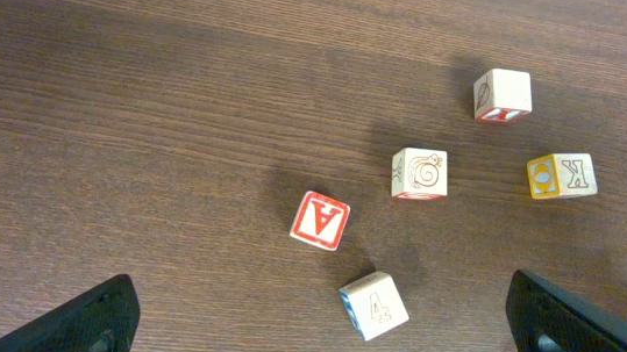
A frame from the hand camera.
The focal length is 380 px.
If this photo were printed on thin paper and viewed through the back against a light, would the red-faced cube @ (320, 221) appear to the right or left of the snail-print block @ (419, 164)?
Right.
If y grows downward from the top of the photo, does the snail-print block @ (419, 164) have a smaller y than the red-faced cube @ (320, 221)?
Yes.
Hit the snail-print block @ (419, 164) sideways toward the farthest side edge of the frame. Which way is that, right or left?
Left.
